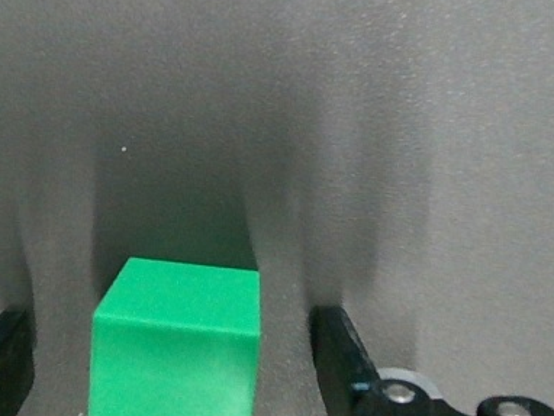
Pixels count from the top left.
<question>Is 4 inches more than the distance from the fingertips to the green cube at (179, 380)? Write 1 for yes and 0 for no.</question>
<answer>1</answer>
